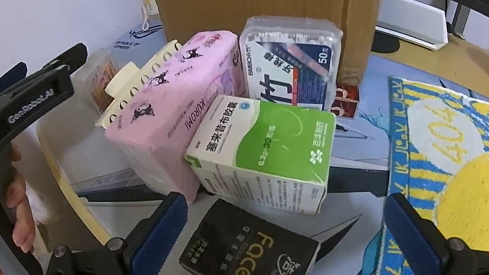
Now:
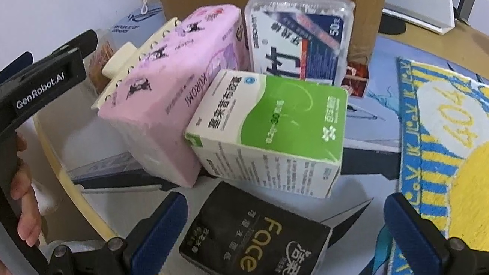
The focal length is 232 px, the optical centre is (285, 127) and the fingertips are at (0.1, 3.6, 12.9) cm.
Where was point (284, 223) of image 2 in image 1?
[276, 238]
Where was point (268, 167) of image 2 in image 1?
[261, 187]
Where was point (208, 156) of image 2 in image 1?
[207, 175]
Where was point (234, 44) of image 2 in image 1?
[230, 70]
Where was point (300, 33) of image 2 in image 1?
[291, 62]
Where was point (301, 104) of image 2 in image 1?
[292, 129]
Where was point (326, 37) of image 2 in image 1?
[315, 65]
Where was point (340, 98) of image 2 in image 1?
[328, 123]
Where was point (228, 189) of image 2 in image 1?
[225, 206]
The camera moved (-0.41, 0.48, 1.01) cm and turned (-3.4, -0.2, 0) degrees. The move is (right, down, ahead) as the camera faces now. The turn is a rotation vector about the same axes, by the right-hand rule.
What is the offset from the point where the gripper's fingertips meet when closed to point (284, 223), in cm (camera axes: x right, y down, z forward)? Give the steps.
In image 1: (276, 238)
Lens distortion: small
With the camera's turn undone = (276, 238) rotated by (3.4, 0.2, 0) degrees = (277, 222)
Parallax in x = 277 - 284 = -7 px, too small to triangulate
Depth ≈ 10.4 cm
Right of the camera ≈ 0.0 cm
Down from the camera ≈ 4.6 cm
From the fingertips = (right, down, depth) - fingertips = (0.0, 4.6, 10.4) - (0.1, 3.6, 12.9) = (-0.1, 1.0, -2.5) cm
Would closing now pinch that exact spot? maybe
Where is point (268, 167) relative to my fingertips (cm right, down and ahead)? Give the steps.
In image 1: (261, 187)
Lens distortion: small
With the camera's turn undone = (261, 187) rotated by (3.4, 0.2, 0) degrees = (262, 172)
Parallax in x = 262 - 268 = -6 px, too small to triangulate
Depth ≈ 10.9 cm
Right of the camera = (x - centre x) * depth / focal length = (268 - 285) * 10.9 / 232 = -0.8 cm
Down from the camera = (y - centre y) * depth / focal length = (167 - 127) * 10.9 / 232 = 1.9 cm
From the fingertips = (right, down, depth) - fingertips = (-0.8, 1.9, 10.9) - (0.1, 3.6, 12.9) = (-0.9, -1.7, -2.0) cm
Would closing now pinch that exact spot? no
